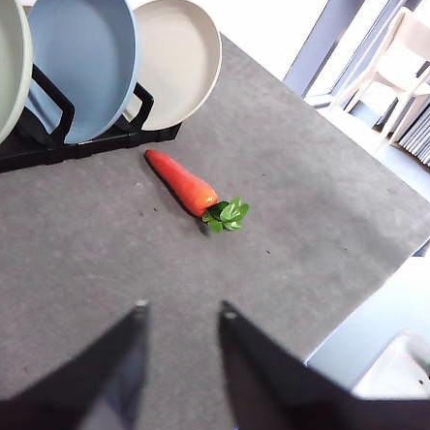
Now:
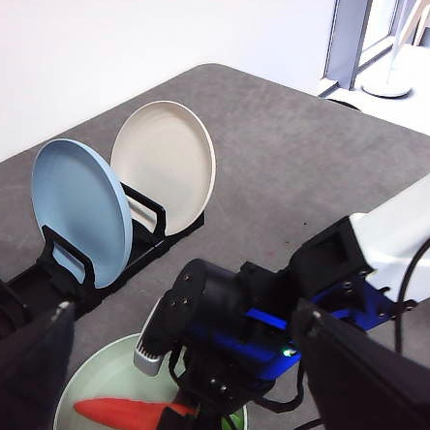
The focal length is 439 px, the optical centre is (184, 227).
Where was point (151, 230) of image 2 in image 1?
[129, 118]
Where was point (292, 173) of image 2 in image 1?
[260, 134]
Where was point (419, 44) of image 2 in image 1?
[349, 111]
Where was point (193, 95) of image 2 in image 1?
hidden
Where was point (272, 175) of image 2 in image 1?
[242, 128]
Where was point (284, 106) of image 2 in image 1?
[261, 82]
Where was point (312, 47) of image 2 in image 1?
[282, 60]
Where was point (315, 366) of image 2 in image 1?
on the gripper
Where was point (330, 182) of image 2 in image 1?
[289, 153]
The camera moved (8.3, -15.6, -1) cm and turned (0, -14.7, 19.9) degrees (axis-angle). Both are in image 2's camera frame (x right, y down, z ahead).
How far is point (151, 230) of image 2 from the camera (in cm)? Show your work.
Match in image 1: (129, 118)
Lens distortion: small
Without the rotation = (129, 118) rotated by (0, 14.7, -19.9) degrees = (206, 125)
Shift in y = 125 - 230 = -105 px
Pixels from centre = 125 - 227 = -102 px
Depth = (focal length * move down - pixels from centre * move ahead) / shift = (439 * (-15.6) - (-102) * (-1)) / (-105) = (-6848.4 - 102) / (-105) = -6950.4 / (-105) = 66.2 cm
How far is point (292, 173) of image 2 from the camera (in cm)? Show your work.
Match in image 1: (260, 134)
Lens distortion: small
Without the rotation = (260, 134) rotated by (0, 14.7, -19.9) degrees = (341, 85)
Shift in y = 85 - 173 = -88 px
Pixels from centre = 85 - 227 = -142 px
Depth = (focal length * move down - pixels from centre * move ahead) / shift = (439 * (-15.6) - (-142) * (-1)) / (-88) = (-6848.4 - 142) / (-88) = -6990.4 / (-88) = 79.4 cm
